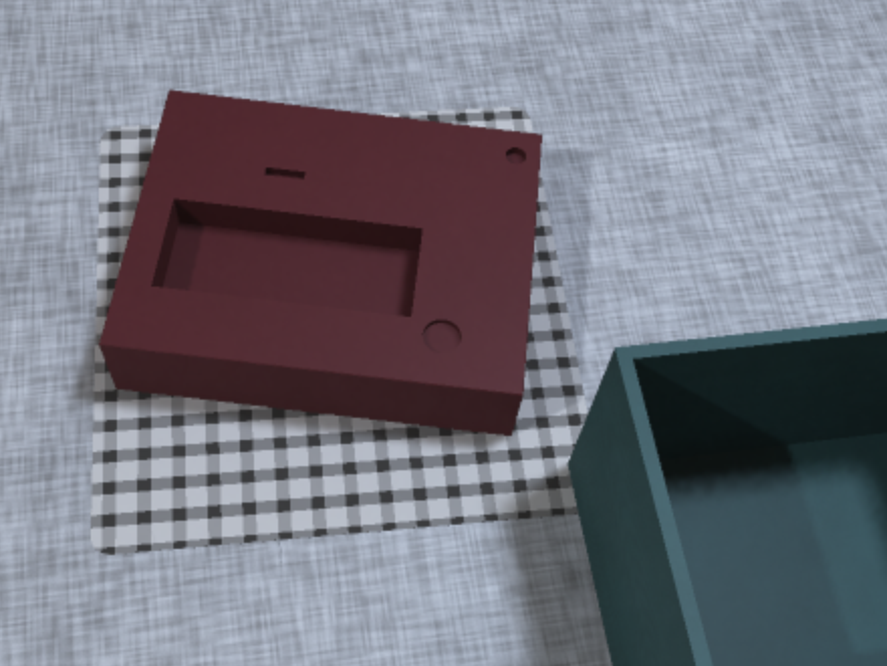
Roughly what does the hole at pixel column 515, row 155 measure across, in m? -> 0.01 metres
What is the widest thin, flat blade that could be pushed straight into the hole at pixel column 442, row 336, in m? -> 0.02 metres
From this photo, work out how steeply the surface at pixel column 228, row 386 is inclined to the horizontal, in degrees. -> 90 deg
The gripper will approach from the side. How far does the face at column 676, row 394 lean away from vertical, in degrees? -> 0 deg
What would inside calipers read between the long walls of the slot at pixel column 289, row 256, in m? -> 0.05 metres
